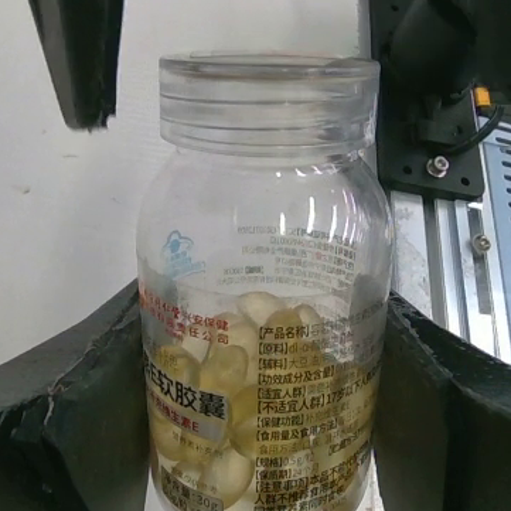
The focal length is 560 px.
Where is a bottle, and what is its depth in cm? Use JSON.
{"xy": [265, 225], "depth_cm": 9.1}
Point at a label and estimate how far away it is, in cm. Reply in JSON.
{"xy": [201, 507], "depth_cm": 10.6}
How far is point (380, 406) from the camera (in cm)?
11.8
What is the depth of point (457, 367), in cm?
8.5
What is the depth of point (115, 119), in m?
0.312
